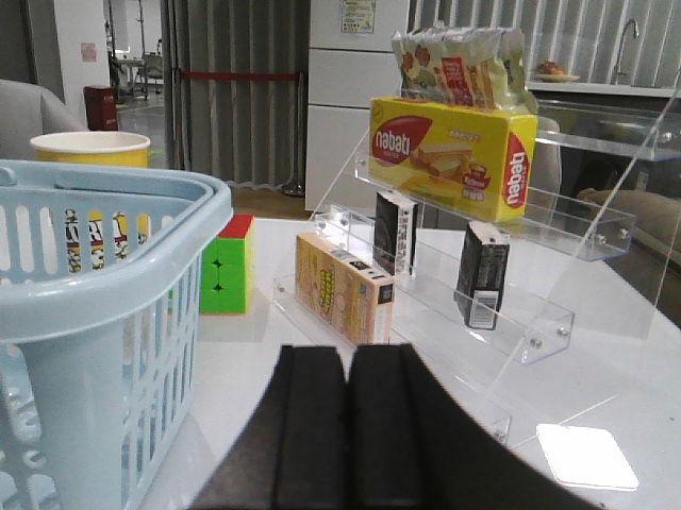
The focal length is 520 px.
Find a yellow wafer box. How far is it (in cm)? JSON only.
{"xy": [462, 158], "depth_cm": 48.0}
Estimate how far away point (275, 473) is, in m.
0.075
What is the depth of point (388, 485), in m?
0.075
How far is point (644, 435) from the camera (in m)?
0.424
